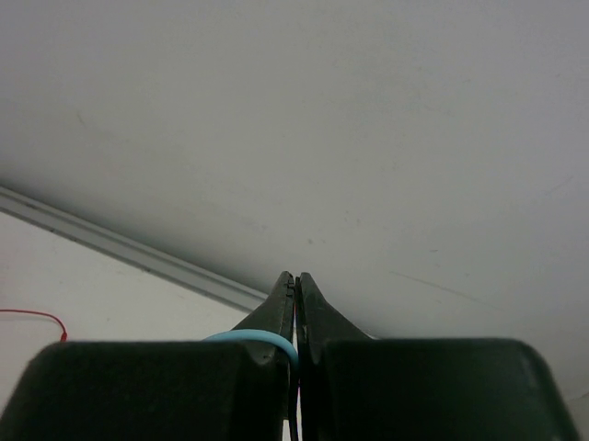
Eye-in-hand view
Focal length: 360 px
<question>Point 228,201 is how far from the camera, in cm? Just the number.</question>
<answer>55.6</answer>
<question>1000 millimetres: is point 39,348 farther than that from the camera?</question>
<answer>No</answer>
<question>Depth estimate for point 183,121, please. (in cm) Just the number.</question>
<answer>48.1</answer>
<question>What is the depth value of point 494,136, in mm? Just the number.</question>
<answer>369</answer>
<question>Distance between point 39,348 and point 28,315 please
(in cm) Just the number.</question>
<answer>6.0</answer>
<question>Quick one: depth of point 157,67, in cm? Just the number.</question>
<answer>43.9</answer>
